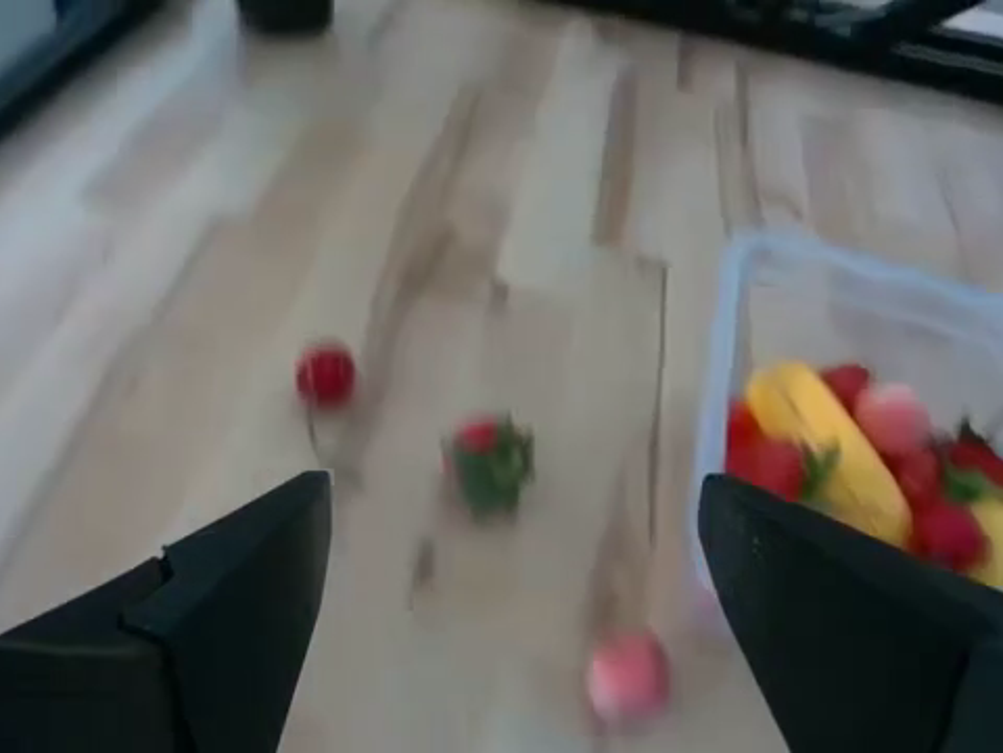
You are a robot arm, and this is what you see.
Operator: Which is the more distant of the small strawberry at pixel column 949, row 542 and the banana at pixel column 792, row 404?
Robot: The banana.
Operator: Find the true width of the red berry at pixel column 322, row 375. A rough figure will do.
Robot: 2 cm.
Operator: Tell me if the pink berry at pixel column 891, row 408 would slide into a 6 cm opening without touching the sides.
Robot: Yes.
